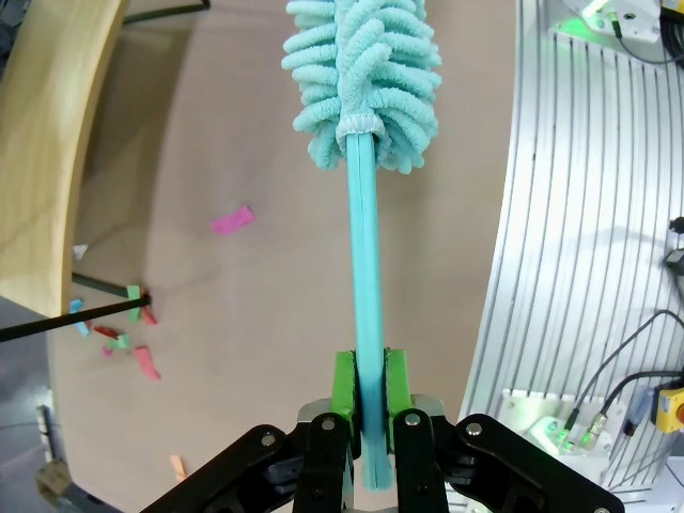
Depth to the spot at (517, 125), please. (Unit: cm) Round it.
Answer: approx. 52 cm
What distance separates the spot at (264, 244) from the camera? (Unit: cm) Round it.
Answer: approx. 43 cm
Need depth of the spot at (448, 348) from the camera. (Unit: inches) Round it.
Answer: approx. 16 in
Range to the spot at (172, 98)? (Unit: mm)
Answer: approx. 434 mm
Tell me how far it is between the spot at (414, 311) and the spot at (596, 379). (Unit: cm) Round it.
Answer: approx. 37 cm
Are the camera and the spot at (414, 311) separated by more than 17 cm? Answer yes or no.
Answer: yes
